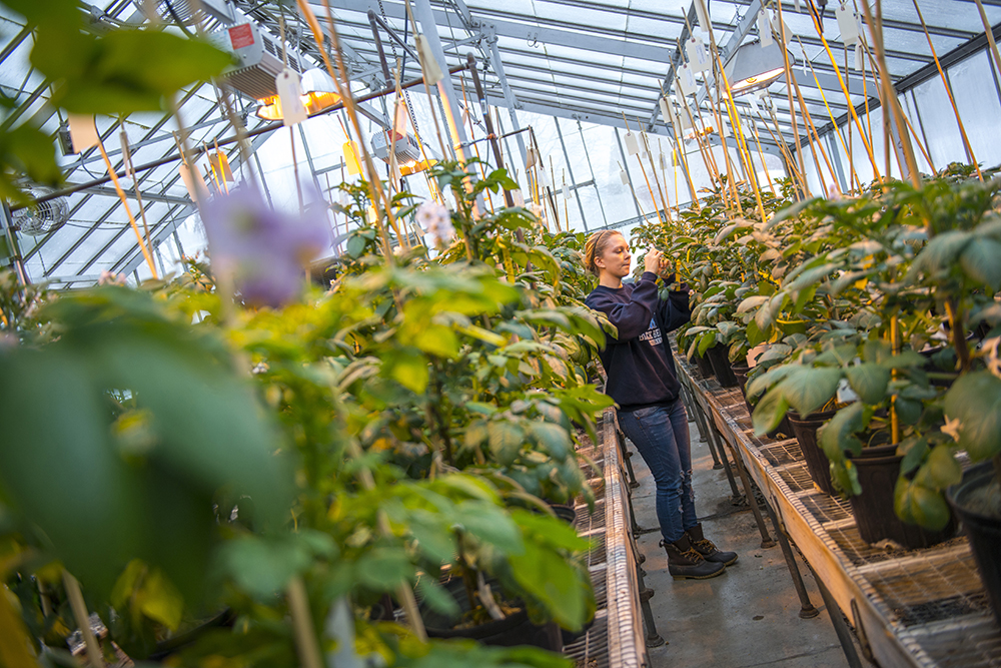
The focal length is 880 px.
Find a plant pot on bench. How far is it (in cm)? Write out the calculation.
Location: (882, 502)
Edge pixels: (859, 455), (914, 548)
Span in the image = sqrt((914 - 859)^2 + (548 - 455)^2) = 108 px
True span: about 26.1 cm
Distance from the camera = focal length * true span / span in the image = 880 * 26.1 / 108 = 212.7 cm
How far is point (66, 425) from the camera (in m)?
1.087
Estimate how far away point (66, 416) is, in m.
1.087
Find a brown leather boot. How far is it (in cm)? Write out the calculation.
Location: (689, 562)
Edge pixels: (661, 546), (717, 575)
Span in the image = sqrt((717 - 661)^2 + (575 - 546)^2) = 63 px
True span: about 28.0 cm
Distance from the camera = focal length * true span / span in the image = 880 * 28.0 / 63 = 391.1 cm
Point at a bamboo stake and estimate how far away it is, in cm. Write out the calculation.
Location: (832, 117)
Edge pixels: (798, 37), (860, 191)
Span in the image = sqrt((860 - 798)^2 + (191 - 37)^2) = 166 px
True span: about 56.8 cm
Distance from the camera = focal length * true span / span in the image = 880 * 56.8 / 166 = 301.1 cm
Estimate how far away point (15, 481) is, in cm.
107.9
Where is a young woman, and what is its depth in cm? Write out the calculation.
Location: (651, 395)
Edge pixels: (609, 229), (696, 578)
Span in the image = sqrt((696 - 609)^2 + (578 - 229)^2) = 360 px
True span: about 154.2 cm
Distance from the camera = focal length * true span / span in the image = 880 * 154.2 / 360 = 376.9 cm
